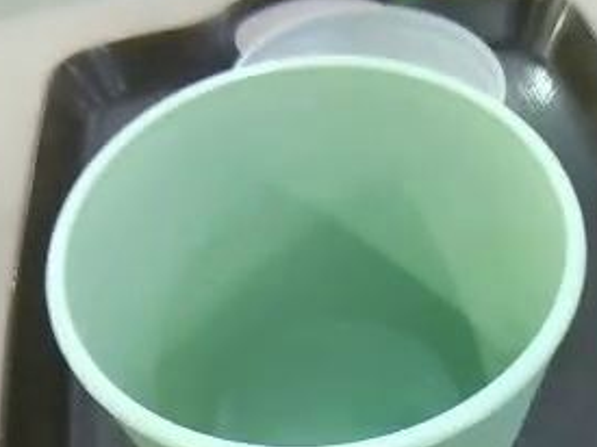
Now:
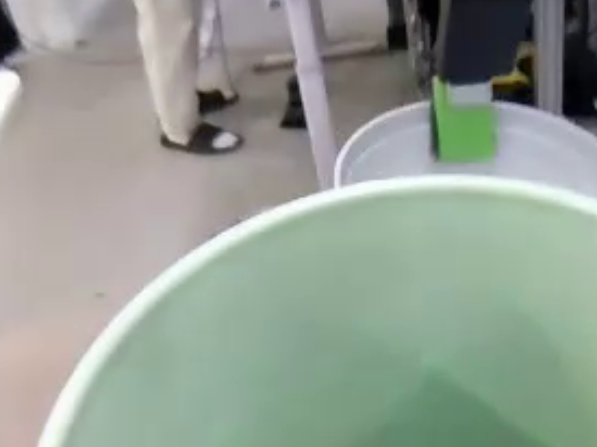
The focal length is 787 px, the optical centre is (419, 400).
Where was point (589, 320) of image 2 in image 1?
moved
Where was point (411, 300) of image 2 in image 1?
moved
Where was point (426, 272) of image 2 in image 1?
moved
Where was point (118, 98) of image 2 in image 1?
out of view
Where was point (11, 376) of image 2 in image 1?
out of view
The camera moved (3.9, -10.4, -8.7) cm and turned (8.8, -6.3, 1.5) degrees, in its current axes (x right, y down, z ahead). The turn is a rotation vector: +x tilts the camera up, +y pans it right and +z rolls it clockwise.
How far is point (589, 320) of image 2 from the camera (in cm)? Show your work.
In image 1: it moved, so can't triangulate
Depth ~ 12.0 cm
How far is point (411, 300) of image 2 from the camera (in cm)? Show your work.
In image 1: it moved, so can't triangulate
Depth ~ 12.7 cm
